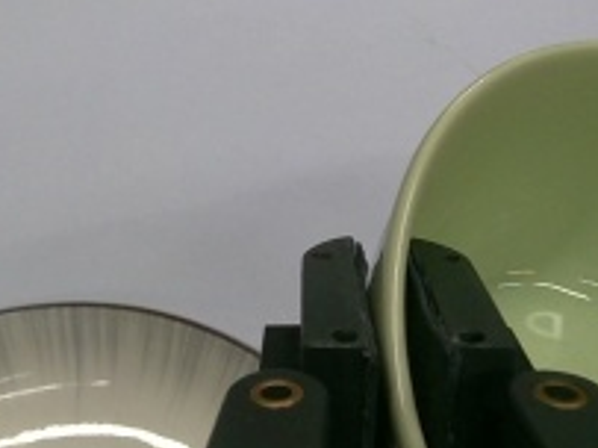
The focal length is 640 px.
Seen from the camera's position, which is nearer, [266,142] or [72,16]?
[266,142]

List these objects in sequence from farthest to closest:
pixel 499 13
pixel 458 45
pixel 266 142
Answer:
pixel 499 13 → pixel 458 45 → pixel 266 142

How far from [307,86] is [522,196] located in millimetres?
202

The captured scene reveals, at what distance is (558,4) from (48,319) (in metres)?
0.350

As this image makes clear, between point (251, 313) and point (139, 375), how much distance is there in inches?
2.03

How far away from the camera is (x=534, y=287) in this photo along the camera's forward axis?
14.3 centimetres

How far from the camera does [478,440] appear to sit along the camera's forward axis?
70mm

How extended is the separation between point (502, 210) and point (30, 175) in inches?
7.81

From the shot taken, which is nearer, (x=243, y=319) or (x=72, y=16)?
(x=243, y=319)

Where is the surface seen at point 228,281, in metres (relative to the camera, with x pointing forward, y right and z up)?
(0.238, -0.026, -0.022)

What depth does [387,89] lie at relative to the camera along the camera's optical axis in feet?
1.051

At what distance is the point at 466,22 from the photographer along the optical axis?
368 mm

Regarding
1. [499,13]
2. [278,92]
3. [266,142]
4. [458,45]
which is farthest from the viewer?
[499,13]

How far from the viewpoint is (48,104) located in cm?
28.5

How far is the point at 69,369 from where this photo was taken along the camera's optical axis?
0.189 metres

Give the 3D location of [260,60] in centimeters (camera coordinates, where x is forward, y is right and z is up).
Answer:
(32.2, -1.9, 8.1)

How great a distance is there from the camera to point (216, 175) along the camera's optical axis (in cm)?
27.1

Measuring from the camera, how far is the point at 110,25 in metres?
0.325

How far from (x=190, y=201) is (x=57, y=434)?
106 mm

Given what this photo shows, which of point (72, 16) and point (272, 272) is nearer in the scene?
point (272, 272)

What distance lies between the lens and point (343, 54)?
0.334 meters

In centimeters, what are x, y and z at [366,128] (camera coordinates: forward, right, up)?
(30.1, 3.2, 4.4)

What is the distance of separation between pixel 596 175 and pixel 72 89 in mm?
237
